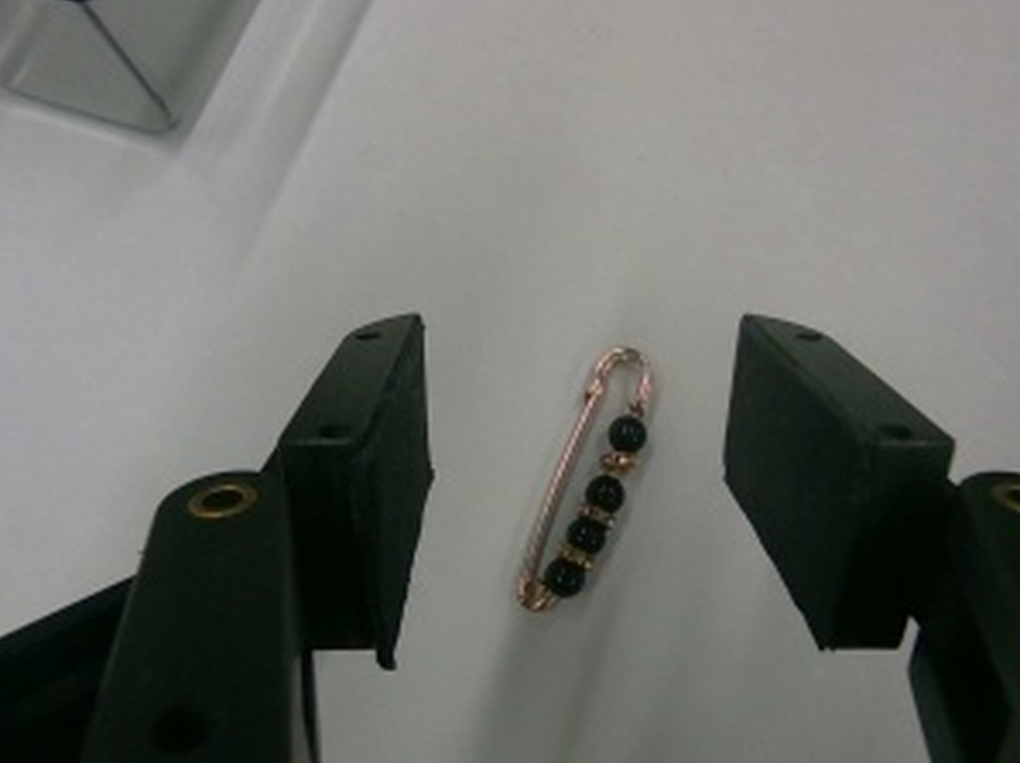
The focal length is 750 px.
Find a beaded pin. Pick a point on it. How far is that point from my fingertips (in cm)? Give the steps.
Where the fingertips would meet: at (593, 420), depth: about 11.2 cm
Beaded pin: at (559, 586), depth: about 14.0 cm
Forward = object depth - fingertip depth = 14.0 - 11.2 = 2.8 cm
Right of the fingertips: about -0.4 cm
Down from the fingertips: about 3.2 cm
Distance = sqrt(forward^2 + right^2 + down^2) = sqrt(2.8^2 + (-0.4)^2 + 3.2^2) = 4.3 cm
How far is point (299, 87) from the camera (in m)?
0.177
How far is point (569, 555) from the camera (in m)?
0.141
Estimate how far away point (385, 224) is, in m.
0.167
